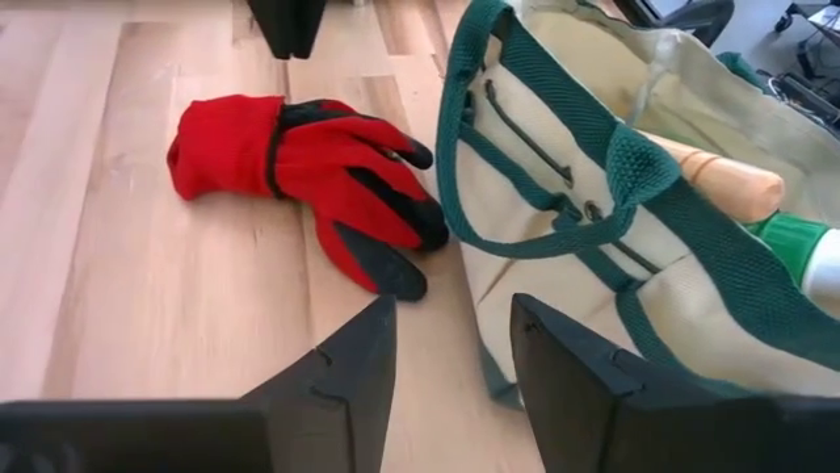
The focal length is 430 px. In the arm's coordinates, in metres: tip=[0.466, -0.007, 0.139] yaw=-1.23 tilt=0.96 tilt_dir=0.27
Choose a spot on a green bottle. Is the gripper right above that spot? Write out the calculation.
Green bottle: at (811, 250)
Going straight down, the gripper lands at: (406, 425)
Offset right in the picture ≈ 0.128 m
Offset up in the picture ≈ 0.033 m
Picture right, in the arm's axes = (cos(yaw), sin(yaw)) = (cos(-1.23), sin(-1.23)) = (0.334, -0.942)
Picture up, in the arm's axes = (-sin(yaw), cos(yaw)) = (0.942, 0.334)
Move = offset right * picture right + offset up * picture up = 0.128 * (0.334, -0.942) + 0.033 * (0.942, 0.334) = (0.074, -0.110) m
Goal = tip + move = (0.466, -0.007) + (0.074, -0.110) = (0.540, -0.117) m
Length of the move = sqrt(0.074^2 + (-0.110)^2) = 0.133 m
Lined up (within 0.02 m)? 0.133 >= 0.02, so no
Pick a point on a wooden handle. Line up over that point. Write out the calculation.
Wooden handle: at (715, 168)
Going straight down, the gripper lands at: (406, 425)
Offset right in the picture ≈ 0.087 m
Offset up in the picture ≈ 0.050 m
Picture right, in the arm's axes = (cos(yaw), sin(yaw)) = (cos(-1.23), sin(-1.23)) = (0.334, -0.942)
Picture up, in the arm's axes = (-sin(yaw), cos(yaw)) = (0.942, 0.334)
Move = offset right * picture right + offset up * picture up = 0.087 * (0.334, -0.942) + 0.050 * (0.942, 0.334) = (0.076, -0.065) m
Goal = tip + move = (0.466, -0.007) + (0.076, -0.065) = (0.542, -0.072) m
Length of the move = sqrt(0.076^2 + (-0.065)^2) = 0.100 m
Lined up before moving (within 0.02 m)? 0.100 >= 0.02, so no
